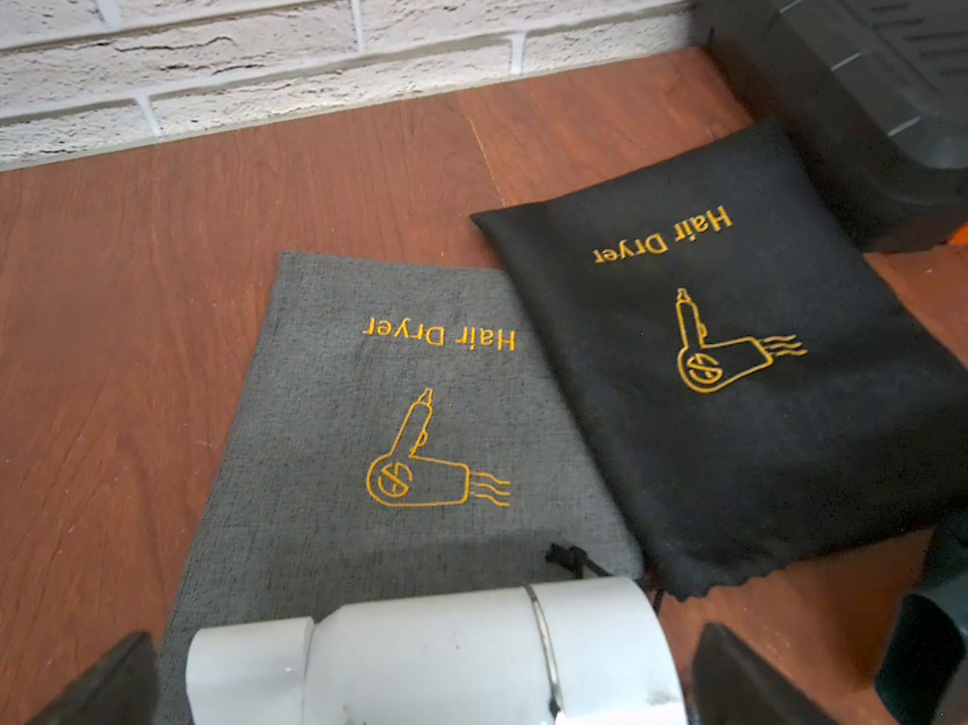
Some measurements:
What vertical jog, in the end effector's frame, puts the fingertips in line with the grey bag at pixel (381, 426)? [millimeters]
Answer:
For the arm to point straight at the grey bag at pixel (381, 426), its up/down shift in gripper coordinates is 83 mm down.
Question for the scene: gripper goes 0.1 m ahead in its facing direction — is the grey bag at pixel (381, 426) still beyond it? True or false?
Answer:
True
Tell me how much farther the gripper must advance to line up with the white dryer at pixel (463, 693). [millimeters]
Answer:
Still 41 mm.
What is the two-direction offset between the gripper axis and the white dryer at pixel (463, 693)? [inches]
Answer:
The gripper should go 0.4 in to the right and 3.2 in down.
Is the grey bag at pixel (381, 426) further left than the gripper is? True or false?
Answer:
True
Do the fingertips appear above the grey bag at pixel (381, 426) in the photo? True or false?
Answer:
False.
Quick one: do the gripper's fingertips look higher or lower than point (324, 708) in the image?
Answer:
The gripper's fingertips are higher in the image.
